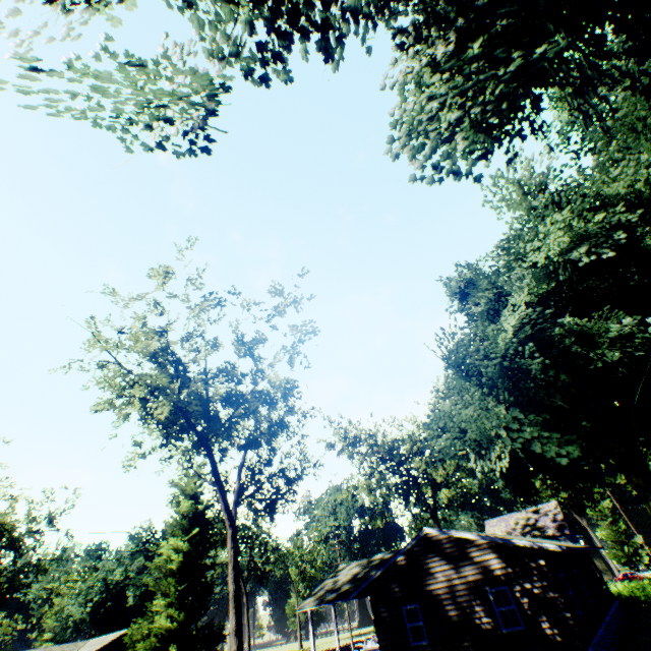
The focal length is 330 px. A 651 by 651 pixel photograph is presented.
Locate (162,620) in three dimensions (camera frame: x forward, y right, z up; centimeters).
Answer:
(2242, -1125, -2035)

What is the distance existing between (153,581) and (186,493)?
6.39m

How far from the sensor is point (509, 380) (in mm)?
20578

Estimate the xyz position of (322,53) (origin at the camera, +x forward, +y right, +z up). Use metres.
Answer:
(6.82, -0.05, 5.70)

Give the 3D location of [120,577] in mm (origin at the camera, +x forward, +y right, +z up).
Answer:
(60281, -37958, -46624)

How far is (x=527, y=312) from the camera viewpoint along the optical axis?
18.7 m

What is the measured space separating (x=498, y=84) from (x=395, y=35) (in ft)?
26.0

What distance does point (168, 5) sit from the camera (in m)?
8.39

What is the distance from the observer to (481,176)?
319 inches

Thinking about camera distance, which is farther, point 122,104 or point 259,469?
point 259,469

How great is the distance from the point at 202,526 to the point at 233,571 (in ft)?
44.9

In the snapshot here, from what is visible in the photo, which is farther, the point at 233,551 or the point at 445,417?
the point at 445,417

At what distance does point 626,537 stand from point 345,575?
7399 centimetres

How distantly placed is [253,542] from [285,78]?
214ft

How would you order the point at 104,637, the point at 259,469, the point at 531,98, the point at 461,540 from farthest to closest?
the point at 104,637 > the point at 259,469 > the point at 461,540 > the point at 531,98

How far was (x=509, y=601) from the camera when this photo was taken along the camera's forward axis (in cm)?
3033

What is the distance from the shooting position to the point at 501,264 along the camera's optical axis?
23.3 m

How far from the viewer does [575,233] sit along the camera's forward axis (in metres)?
18.1

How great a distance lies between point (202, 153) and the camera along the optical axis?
802 centimetres

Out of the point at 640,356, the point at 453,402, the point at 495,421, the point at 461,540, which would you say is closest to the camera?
the point at 640,356

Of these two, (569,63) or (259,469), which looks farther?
(259,469)

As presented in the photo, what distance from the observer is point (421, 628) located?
21.6 metres

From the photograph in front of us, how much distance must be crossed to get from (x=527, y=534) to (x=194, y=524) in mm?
46238
